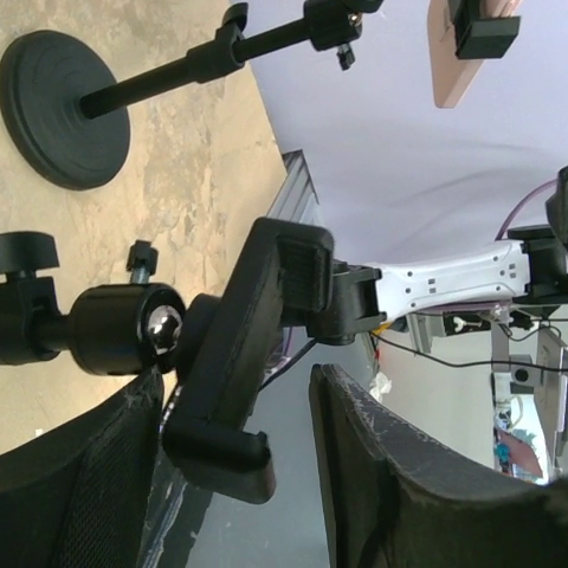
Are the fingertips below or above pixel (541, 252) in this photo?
below
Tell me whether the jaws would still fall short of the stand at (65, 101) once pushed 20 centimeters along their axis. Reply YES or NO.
YES
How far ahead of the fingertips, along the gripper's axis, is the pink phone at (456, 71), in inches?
7.9 inches
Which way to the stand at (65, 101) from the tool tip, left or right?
left
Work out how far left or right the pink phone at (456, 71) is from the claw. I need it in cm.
right 11.1 centimeters
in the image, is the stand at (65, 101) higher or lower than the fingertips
higher
